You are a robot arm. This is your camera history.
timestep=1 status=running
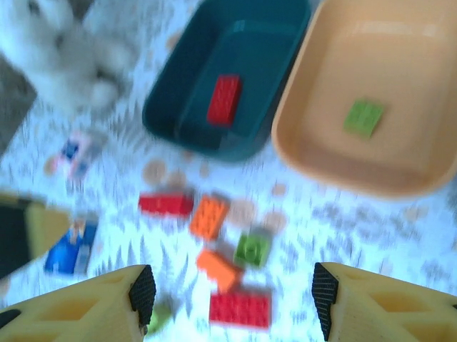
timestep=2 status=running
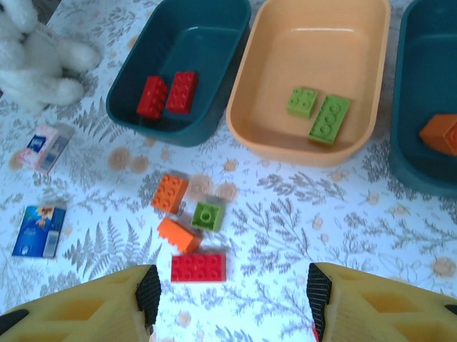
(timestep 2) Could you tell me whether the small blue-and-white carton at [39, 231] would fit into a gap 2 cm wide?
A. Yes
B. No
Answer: B
